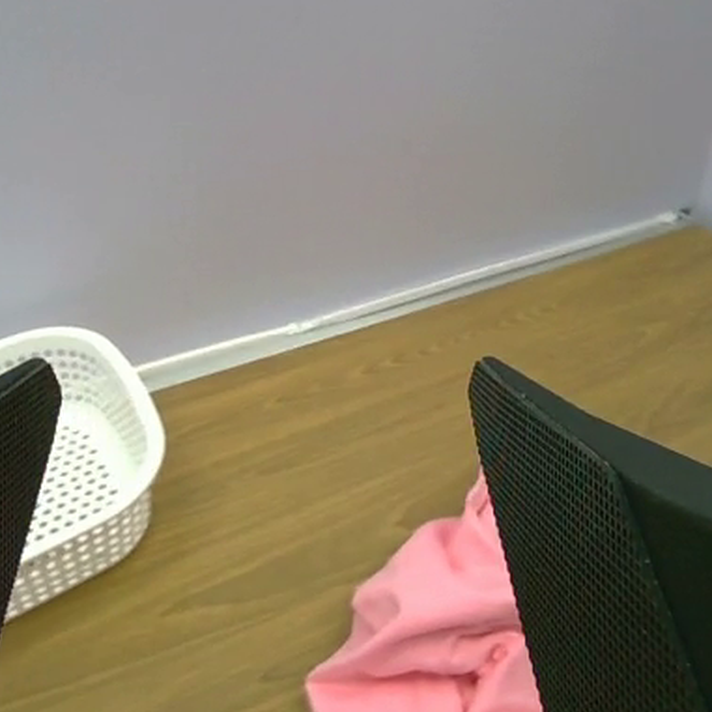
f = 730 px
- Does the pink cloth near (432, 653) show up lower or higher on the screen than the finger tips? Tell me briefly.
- The pink cloth near (432, 653) is lower in the image.
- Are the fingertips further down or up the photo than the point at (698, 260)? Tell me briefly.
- The fingertips are further down in the photo.
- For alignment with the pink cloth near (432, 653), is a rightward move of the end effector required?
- Yes.
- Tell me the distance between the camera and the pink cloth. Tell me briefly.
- Depth: 436 mm.
